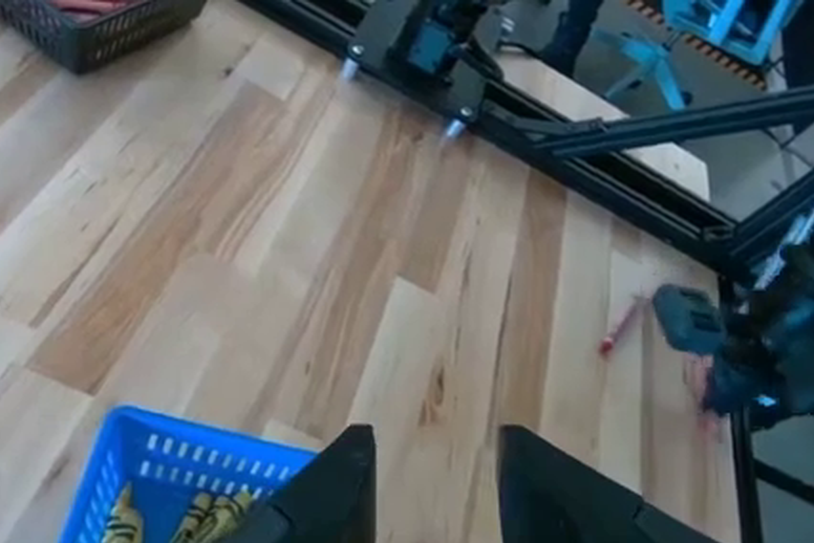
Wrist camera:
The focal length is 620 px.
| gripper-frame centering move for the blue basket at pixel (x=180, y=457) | left 4.3 inches, down 3.7 inches |
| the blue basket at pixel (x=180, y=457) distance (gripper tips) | 8.6 inches |
